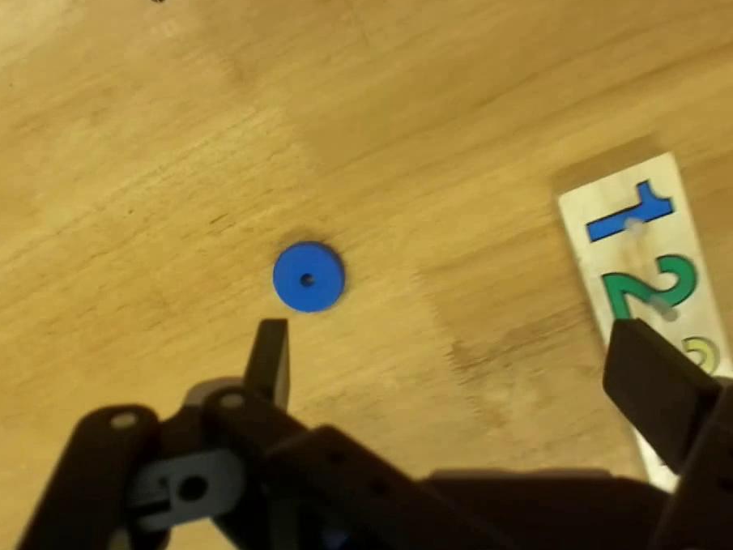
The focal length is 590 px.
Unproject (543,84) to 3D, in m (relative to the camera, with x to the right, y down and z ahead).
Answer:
(0.082, -0.089, 0.282)

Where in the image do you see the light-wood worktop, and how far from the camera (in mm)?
(69,184), 316 mm

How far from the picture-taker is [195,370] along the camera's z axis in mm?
344

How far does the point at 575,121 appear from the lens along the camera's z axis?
286 mm

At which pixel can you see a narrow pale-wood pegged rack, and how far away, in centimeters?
[644,256], 29.7 centimeters

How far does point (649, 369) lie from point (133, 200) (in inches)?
10.46

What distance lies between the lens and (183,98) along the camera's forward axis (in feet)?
0.97

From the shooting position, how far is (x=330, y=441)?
93 millimetres

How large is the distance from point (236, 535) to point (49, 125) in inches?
10.85

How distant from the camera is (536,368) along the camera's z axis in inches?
12.82

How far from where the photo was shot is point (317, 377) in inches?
13.30

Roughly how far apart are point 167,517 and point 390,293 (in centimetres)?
21.9

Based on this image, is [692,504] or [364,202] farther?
[364,202]

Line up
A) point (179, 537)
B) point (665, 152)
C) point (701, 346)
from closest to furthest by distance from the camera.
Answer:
point (665, 152), point (701, 346), point (179, 537)

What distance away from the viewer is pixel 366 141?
0.30m

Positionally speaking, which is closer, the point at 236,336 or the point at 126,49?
the point at 126,49

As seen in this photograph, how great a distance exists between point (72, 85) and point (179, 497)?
0.26 m

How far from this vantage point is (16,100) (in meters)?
0.30

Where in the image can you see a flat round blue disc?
(308, 278)

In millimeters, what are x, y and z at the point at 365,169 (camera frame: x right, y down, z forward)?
(-1, -53, 300)
